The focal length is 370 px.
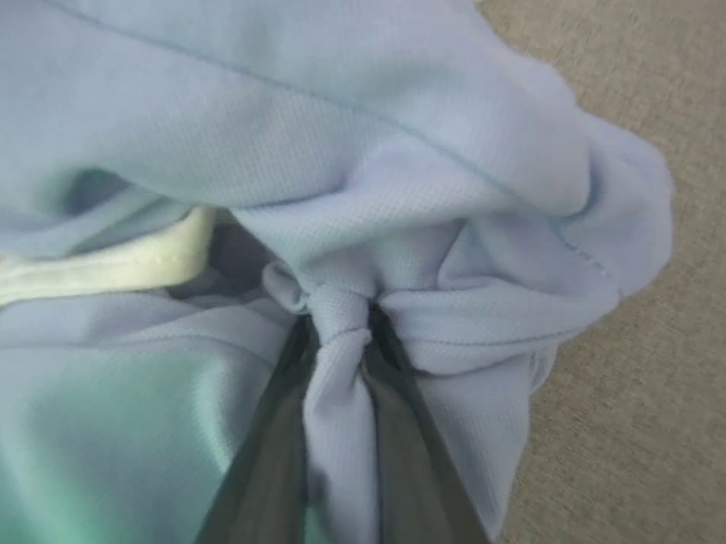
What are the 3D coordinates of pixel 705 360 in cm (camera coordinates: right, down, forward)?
(11.8, 3.0, 12.6)

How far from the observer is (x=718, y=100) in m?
0.152

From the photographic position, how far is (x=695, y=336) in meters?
0.128

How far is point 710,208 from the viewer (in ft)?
0.456

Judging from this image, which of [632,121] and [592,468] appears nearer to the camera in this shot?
[592,468]

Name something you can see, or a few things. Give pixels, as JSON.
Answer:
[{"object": "garment", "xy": [328, 152]}]

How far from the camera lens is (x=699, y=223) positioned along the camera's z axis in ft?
0.450

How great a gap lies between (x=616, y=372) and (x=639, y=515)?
0.045m

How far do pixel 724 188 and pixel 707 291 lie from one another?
45 mm

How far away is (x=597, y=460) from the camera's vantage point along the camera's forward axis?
4.71 inches

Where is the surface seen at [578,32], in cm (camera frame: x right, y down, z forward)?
(9.5, -10.5, 15.8)

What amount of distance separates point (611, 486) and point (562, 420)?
0.025 meters

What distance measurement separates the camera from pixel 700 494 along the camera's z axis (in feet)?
0.383

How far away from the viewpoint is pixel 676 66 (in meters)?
0.155

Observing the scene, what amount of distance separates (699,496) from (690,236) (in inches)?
3.50

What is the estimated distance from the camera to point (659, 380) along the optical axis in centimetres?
12.5

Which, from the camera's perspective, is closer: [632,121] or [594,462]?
[594,462]
